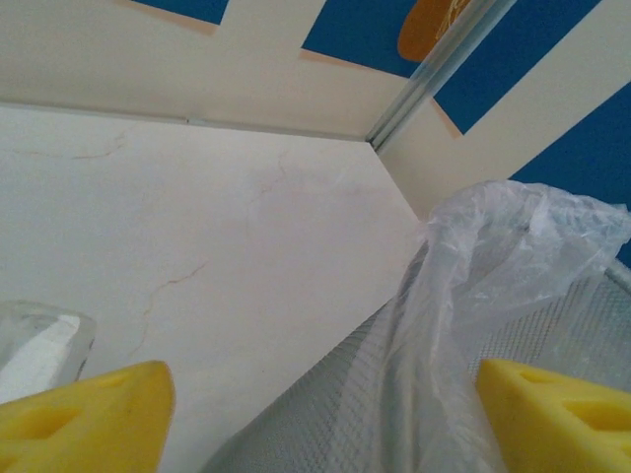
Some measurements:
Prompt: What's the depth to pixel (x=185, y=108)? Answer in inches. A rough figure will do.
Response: 21

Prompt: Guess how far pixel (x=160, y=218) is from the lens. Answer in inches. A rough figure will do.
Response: 16

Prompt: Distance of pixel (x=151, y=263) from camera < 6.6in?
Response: No

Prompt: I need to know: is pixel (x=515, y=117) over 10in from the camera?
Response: Yes

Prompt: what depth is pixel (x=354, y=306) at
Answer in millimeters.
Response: 487

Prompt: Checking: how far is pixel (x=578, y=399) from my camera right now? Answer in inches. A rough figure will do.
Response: 3

